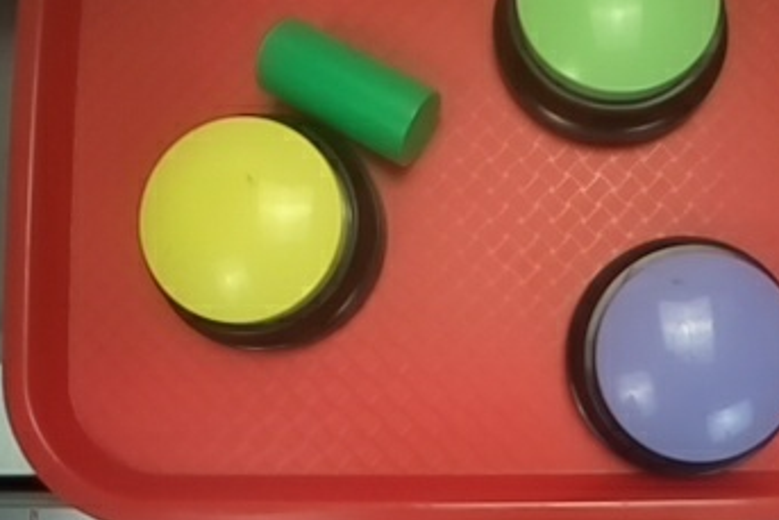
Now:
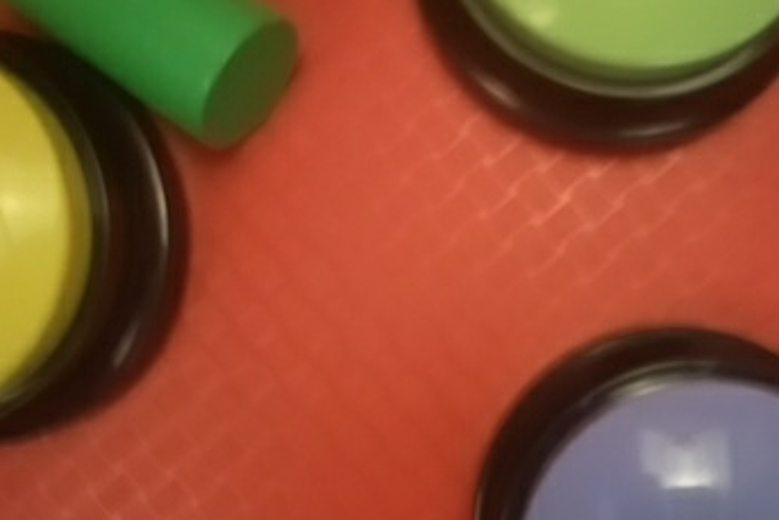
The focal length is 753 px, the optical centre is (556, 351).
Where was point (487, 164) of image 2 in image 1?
[551, 161]
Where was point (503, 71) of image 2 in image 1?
[556, 105]
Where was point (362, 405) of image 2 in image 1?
[494, 306]
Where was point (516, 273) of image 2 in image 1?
[575, 221]
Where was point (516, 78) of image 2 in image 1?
[564, 107]
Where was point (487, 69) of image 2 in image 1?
[546, 105]
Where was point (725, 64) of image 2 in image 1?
[679, 85]
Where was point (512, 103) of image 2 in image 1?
[562, 122]
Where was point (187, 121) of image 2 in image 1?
[392, 152]
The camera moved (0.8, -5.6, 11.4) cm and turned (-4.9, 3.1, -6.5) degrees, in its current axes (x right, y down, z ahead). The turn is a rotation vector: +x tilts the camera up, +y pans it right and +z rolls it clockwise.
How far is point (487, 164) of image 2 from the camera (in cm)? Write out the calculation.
In image 1: (551, 161)
Lens distortion: small
Corrected for the turn = (551, 161) rotated by (4.9, -3.1, 6.5) degrees = (535, 89)
Parallax in y = 89 - 164 = -75 px
Pixels from centre = 89 - 351 = -262 px
Depth = (focal length · move down - pixels from centre · move ahead) / parallax = (753 · (-5.6) - (-262) · 11.4) / (-75) = (-4216.8 - (-2986.8)) / (-75) = -1230 / (-75) = 16.4 cm
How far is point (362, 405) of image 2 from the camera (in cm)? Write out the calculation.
In image 1: (494, 306)
Lens distortion: small
Corrected for the turn = (494, 306) rotated by (4.9, -3.1, 6.5) degrees = (461, 231)
Parallax in y = 231 - 405 = -174 px
Pixels from centre = 231 - 351 = -120 px
Depth = (focal length · move down - pixels from centre · move ahead) / parallax = (753 · (-5.6) - (-120) · 11.4) / (-174) = (-4216.8 - (-1368)) / (-174) = -2848.8 / (-174) = 16.4 cm
